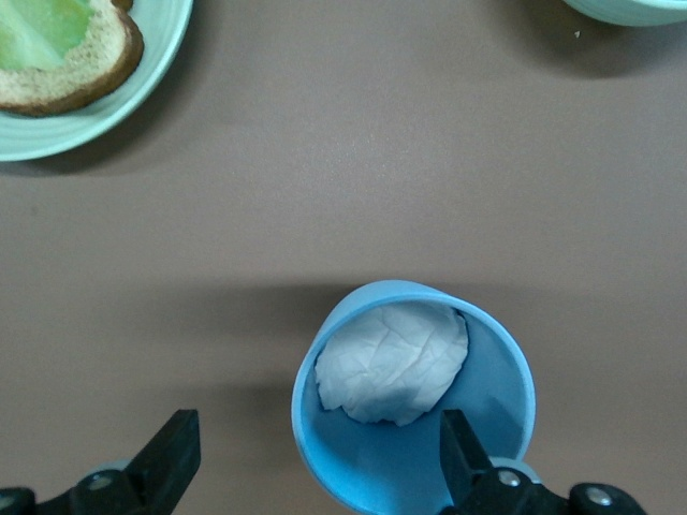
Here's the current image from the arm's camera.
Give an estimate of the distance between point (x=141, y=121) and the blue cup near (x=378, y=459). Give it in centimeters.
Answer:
about 20.8 cm
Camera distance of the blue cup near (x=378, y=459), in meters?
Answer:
about 0.172 m
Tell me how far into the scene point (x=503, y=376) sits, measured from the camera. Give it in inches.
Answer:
about 6.3 in
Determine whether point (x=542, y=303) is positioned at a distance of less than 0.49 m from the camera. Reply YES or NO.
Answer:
YES
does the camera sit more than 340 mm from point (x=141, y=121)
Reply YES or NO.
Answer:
NO
